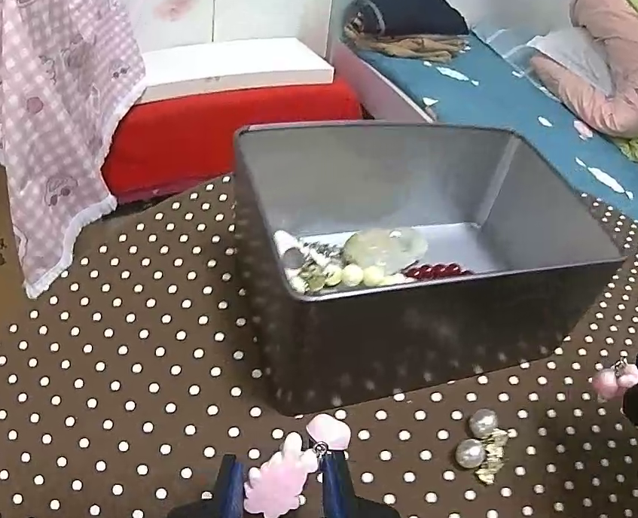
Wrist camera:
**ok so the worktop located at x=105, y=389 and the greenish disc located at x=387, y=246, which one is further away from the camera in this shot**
The greenish disc sits farther back.

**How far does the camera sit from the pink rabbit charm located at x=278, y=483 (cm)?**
That's 11.6 centimeters.

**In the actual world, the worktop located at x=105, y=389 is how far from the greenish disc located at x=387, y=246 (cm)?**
Just about 14.8 centimeters.

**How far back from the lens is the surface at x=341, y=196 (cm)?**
22.4 centimeters or so.

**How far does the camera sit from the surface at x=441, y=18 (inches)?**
Estimated at 49.9 inches.

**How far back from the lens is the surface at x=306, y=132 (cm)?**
The surface at x=306, y=132 sits about 19.4 centimeters away.

